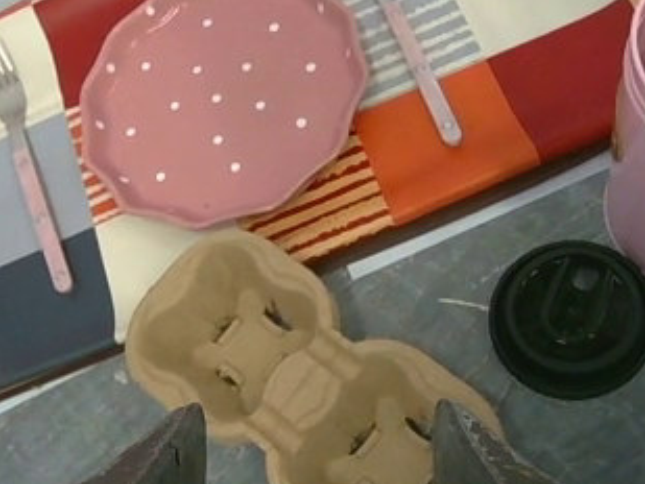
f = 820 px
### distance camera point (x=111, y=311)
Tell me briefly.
Looking through the camera, point (x=111, y=311) is about 51.7 cm away.

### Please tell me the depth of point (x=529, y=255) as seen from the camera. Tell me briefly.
The z-distance from the camera to point (x=529, y=255) is 46.0 cm.

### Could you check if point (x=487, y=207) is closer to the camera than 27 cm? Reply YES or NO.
NO

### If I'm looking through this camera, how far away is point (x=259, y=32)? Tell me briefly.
The range from the camera to point (x=259, y=32) is 56.5 cm.

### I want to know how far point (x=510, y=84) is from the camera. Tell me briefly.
Seen from the camera, point (x=510, y=84) lies at a depth of 51.3 cm.

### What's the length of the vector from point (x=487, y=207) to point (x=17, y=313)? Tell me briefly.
Measured point to point, point (x=487, y=207) and point (x=17, y=313) are 30.9 cm apart.

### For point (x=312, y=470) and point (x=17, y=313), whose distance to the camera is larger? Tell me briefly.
Of point (x=312, y=470) and point (x=17, y=313), the one sitting further away is point (x=17, y=313).

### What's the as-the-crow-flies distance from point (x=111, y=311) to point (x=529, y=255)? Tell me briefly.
A straight line from point (x=111, y=311) to point (x=529, y=255) would be 25.8 cm long.

